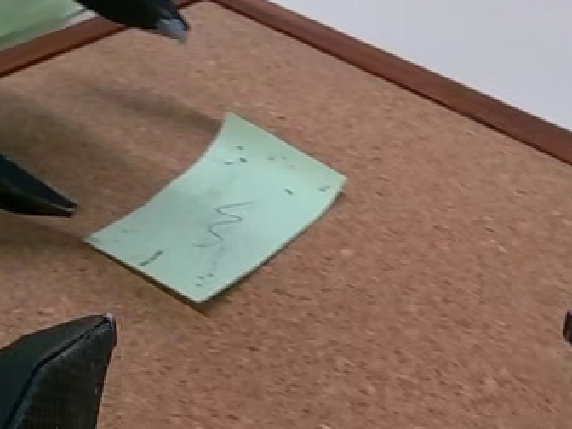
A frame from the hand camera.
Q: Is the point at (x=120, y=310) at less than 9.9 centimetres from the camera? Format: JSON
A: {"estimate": false}
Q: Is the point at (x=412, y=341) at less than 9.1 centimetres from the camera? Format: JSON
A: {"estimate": false}
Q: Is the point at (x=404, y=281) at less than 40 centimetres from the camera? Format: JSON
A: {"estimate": true}
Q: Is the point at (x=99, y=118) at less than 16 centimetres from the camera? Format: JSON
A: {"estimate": false}
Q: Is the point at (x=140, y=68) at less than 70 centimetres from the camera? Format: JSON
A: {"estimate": true}
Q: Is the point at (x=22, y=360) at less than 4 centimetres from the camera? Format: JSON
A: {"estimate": false}
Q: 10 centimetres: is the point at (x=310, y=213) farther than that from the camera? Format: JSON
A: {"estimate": true}
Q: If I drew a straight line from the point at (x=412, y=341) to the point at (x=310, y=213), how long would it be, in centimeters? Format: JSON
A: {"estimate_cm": 6.2}
